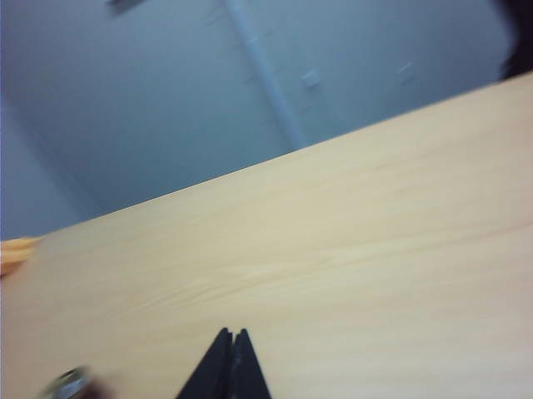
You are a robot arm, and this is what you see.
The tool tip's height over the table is 172 mm.
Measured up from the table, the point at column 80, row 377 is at 37 mm.
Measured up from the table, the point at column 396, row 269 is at 0 mm.
